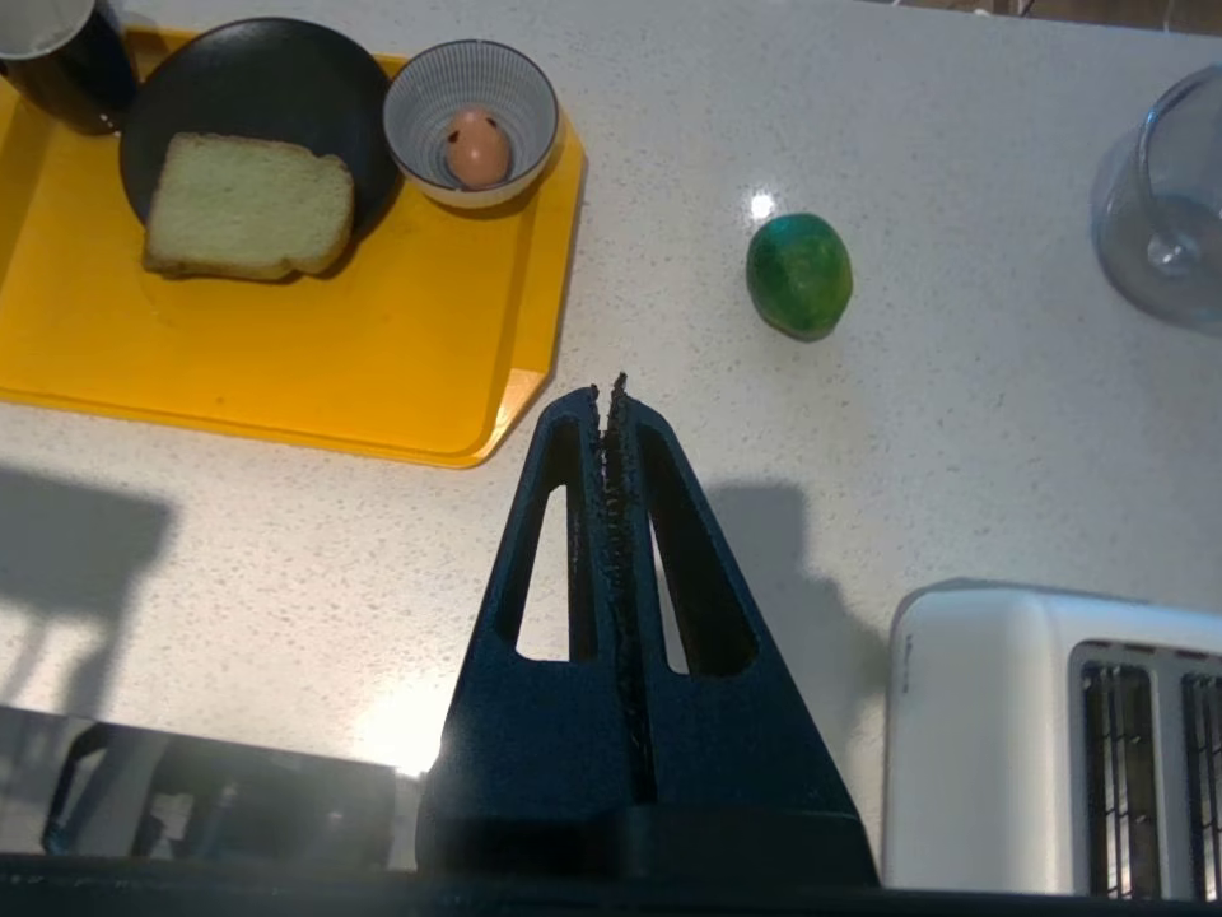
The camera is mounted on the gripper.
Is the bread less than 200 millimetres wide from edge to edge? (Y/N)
Y

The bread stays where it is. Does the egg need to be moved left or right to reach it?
left

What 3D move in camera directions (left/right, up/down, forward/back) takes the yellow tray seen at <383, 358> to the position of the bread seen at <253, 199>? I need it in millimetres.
left by 88 millimetres, up by 108 millimetres, back by 7 millimetres

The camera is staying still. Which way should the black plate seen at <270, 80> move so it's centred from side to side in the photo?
right

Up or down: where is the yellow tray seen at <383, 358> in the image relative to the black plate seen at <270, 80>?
down

